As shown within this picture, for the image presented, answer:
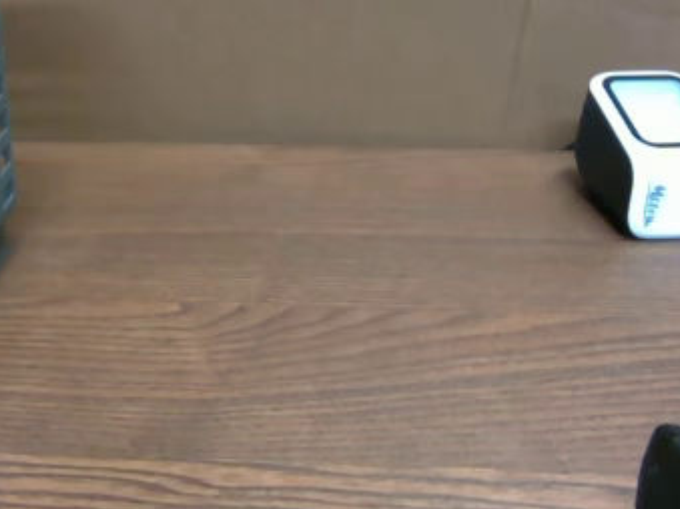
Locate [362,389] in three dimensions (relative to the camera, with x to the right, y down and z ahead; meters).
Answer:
(0.011, 0.070, 0.344)

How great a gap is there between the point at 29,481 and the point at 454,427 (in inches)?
7.84

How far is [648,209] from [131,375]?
36.3cm

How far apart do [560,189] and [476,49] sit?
0.142m

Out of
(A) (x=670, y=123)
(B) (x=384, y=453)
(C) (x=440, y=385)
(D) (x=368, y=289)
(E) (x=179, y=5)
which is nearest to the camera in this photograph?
(B) (x=384, y=453)

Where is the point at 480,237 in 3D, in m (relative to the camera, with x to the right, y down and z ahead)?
(0.100, -0.013, 0.478)

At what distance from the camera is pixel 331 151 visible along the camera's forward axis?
23.50 inches

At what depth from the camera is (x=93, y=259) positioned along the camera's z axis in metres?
0.434

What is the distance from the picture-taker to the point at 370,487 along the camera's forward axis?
0.293 meters

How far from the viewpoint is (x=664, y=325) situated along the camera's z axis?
1.317 feet

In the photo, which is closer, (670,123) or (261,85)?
(670,123)

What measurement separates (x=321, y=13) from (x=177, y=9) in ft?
0.411

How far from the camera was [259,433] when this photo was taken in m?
0.315

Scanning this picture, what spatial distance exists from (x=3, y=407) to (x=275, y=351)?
144 millimetres

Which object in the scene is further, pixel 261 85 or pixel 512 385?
pixel 261 85

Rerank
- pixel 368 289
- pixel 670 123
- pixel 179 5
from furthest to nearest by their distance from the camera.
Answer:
1. pixel 179 5
2. pixel 670 123
3. pixel 368 289

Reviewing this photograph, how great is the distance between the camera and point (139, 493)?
0.927 feet

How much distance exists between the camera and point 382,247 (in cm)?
46.2

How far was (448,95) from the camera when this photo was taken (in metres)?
0.597

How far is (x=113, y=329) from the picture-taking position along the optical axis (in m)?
0.374

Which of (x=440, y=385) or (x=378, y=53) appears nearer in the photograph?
(x=440, y=385)

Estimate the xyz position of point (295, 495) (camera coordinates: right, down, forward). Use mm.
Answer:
(-20, 105, 287)

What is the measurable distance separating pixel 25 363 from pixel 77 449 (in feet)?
0.243
